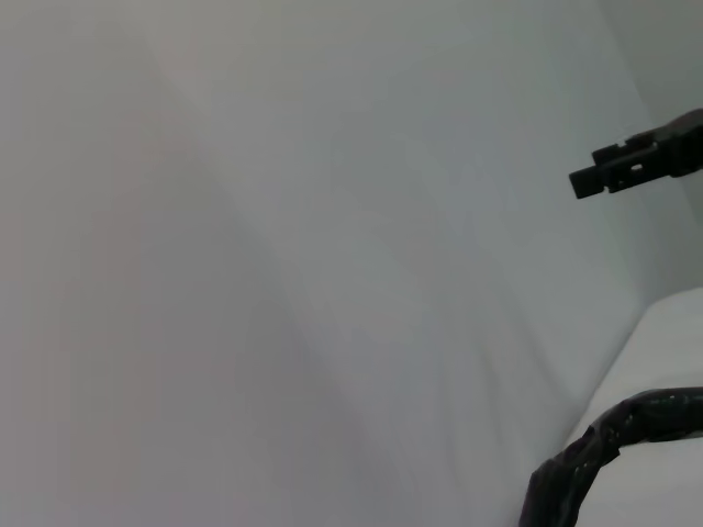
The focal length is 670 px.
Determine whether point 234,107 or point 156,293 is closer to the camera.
Looking at point 234,107 and point 156,293, the camera sits closer to point 156,293.
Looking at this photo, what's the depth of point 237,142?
The depth of point 237,142 is 43 cm.
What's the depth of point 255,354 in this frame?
By my estimate, point 255,354 is 40 cm from the camera.
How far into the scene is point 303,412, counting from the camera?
In this image, the depth of point 303,412 is roughly 41 cm.
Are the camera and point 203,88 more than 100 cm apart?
no
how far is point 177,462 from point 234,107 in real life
The vector from point 234,107 to point 177,462 has a length of 22 cm.
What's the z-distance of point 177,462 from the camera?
Measured from the camera, point 177,462 is 35 cm away.
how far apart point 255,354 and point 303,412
The distance of point 255,354 from point 303,412 is about 5 cm.
